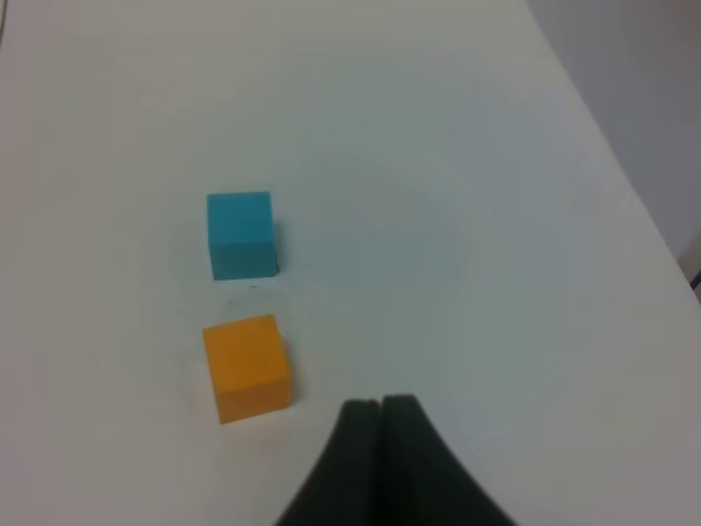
Should a rope on the blue cube located at <239, 218> be pulled leftwards to centre it in the frame?
No.

Which is nearer to bumping into the bottom border of the picture: the blue cube located at <239, 218> or the small plain orange cube located at <252, 380>?
The small plain orange cube.

